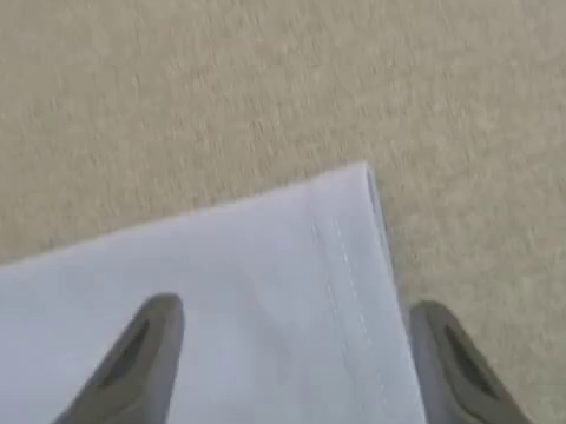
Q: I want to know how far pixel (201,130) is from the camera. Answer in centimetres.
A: 19.9 centimetres
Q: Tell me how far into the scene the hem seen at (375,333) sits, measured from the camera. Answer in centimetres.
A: 14.2 centimetres
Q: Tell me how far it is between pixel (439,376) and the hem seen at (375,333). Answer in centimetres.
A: 5.7 centimetres
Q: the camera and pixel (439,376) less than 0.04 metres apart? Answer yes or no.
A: no
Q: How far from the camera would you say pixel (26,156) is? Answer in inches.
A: 8.6 inches
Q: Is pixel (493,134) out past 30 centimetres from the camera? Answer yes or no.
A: no
